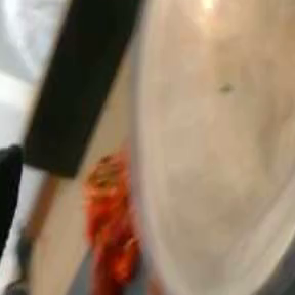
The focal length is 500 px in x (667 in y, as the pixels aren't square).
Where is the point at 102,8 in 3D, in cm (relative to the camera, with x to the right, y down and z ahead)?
(-4.9, -11.6, 55.5)

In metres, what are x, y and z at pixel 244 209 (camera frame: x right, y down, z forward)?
(0.044, 0.021, 0.223)

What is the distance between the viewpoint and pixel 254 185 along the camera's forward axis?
23.0cm

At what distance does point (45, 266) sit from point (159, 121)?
0.468m

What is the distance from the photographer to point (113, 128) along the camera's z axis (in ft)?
1.901

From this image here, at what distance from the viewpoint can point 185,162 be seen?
0.260 meters

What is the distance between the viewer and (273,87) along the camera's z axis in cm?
24.3

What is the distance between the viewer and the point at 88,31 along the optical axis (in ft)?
1.856

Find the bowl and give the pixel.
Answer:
(252, 47)

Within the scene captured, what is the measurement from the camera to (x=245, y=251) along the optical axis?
0.185m

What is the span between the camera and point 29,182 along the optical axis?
783 millimetres

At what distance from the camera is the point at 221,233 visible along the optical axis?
0.220 m
